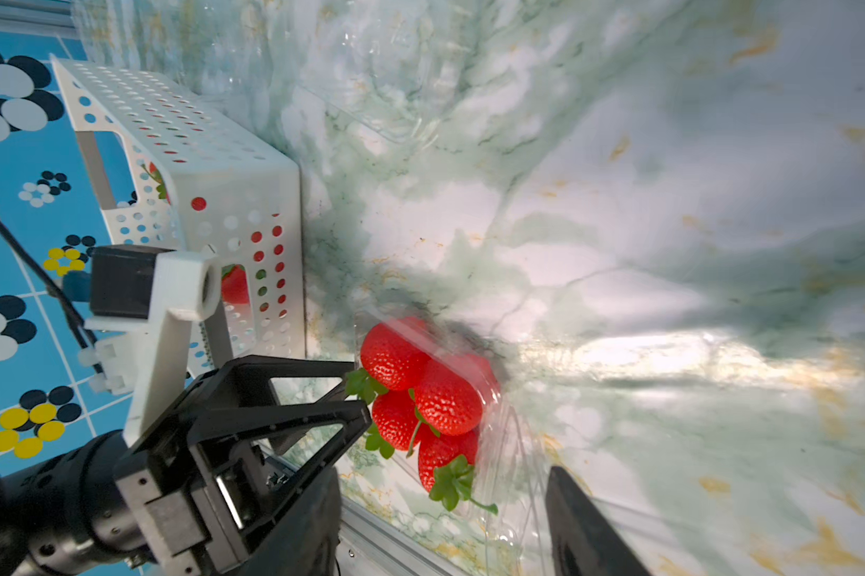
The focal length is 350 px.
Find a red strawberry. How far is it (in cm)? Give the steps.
Pixel: (394, 360)
Edges: (376, 380), (405, 339)
Size in pixels = √((405 − 376)² + (380 − 339)²) = 50 px
True size ≈ 2.7 cm
Depth = focal length × true size / size in pixels = 350 × 2.7 / 50 = 18.9 cm
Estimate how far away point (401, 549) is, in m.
0.31
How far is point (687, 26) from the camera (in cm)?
10.0
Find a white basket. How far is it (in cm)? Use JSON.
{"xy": [215, 165], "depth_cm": 20.4}
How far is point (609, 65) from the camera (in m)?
0.12
